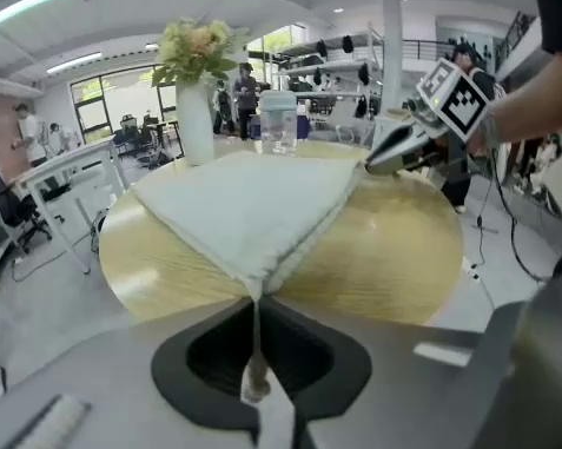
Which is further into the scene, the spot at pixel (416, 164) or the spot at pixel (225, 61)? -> the spot at pixel (225, 61)
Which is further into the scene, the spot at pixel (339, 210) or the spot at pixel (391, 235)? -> the spot at pixel (339, 210)
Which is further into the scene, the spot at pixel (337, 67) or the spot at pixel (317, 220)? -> the spot at pixel (337, 67)
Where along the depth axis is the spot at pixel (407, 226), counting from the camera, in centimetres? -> approximately 17.6 centimetres
